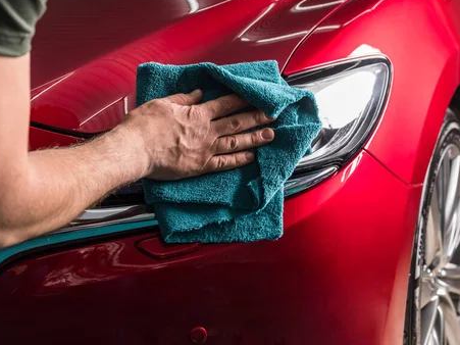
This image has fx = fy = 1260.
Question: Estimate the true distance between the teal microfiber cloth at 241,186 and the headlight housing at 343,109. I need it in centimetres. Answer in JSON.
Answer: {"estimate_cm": 19.9}

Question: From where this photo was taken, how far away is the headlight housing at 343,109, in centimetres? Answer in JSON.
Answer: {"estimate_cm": 177.9}

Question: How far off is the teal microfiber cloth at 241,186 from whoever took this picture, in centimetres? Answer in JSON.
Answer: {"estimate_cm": 169.4}

